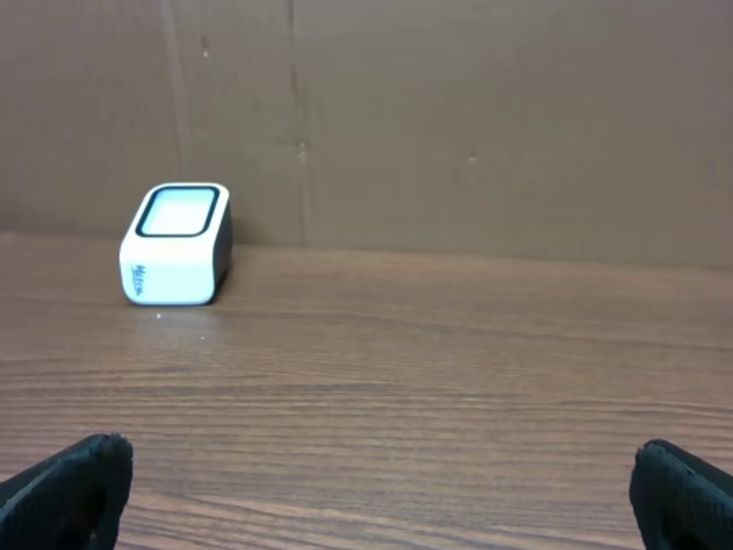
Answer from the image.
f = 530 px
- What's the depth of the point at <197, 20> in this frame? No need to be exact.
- approx. 22 in
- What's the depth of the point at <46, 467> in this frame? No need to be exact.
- approx. 3 in
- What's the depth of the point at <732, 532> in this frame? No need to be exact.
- approx. 3 in
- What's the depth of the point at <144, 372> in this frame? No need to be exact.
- approx. 17 in
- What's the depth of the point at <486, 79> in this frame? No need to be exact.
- approx. 21 in
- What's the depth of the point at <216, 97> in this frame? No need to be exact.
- approx. 23 in
